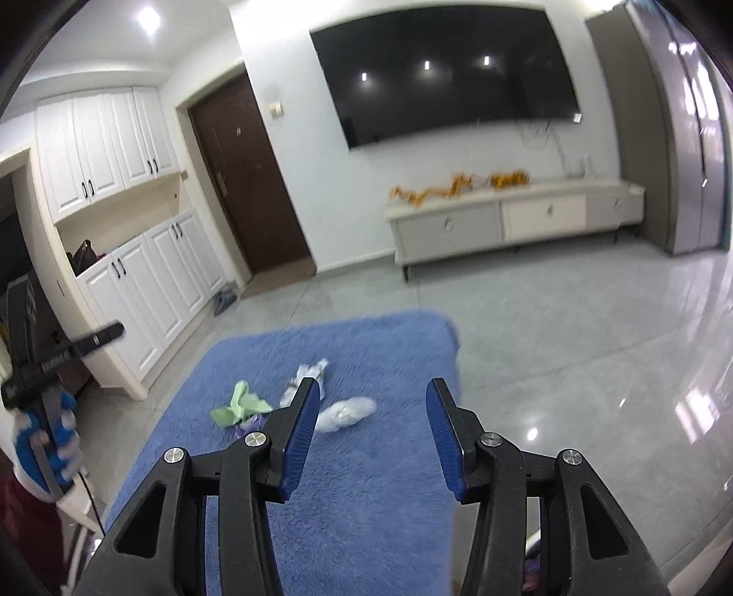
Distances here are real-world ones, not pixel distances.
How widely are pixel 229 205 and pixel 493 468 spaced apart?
2.909 meters

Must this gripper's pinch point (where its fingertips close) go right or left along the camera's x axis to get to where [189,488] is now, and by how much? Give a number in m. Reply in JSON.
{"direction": "left", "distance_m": 0.056}

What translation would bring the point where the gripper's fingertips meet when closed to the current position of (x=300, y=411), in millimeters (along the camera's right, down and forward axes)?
(-27, -1, -33)

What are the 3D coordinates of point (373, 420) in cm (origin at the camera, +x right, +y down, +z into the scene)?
(0.1, 14.0, 35.0)

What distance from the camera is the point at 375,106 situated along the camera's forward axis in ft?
4.213

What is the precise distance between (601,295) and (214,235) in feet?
9.698

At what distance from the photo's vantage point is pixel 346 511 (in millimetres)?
249

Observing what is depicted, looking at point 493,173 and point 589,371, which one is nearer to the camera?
point 589,371

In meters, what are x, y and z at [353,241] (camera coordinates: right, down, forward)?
(-0.124, -0.473, 1.850)

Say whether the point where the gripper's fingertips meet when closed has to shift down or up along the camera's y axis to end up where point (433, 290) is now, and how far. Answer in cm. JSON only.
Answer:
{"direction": "up", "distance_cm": 15.2}

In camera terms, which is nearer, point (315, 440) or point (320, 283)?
point (315, 440)

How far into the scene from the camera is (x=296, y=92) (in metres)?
1.307

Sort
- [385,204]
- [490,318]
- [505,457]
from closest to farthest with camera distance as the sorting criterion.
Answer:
[505,457], [490,318], [385,204]

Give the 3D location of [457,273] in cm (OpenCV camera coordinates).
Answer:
(49.1, -22.5, 156.5)

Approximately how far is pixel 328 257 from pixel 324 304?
1.347 ft

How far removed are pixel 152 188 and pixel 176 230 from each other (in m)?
0.534

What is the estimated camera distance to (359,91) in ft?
4.049

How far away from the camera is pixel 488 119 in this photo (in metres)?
1.264

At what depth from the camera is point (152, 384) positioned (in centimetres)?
148.5

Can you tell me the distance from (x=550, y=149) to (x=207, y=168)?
9.436 ft

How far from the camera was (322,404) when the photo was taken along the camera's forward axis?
1.304ft

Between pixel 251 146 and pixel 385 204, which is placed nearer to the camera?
pixel 385 204

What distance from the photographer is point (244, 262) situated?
2.642 metres

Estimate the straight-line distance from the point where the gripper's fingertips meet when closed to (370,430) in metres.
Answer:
0.235

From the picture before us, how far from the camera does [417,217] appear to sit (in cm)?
143.8

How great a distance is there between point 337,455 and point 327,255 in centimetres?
174.1

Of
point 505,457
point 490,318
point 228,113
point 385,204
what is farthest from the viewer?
point 228,113
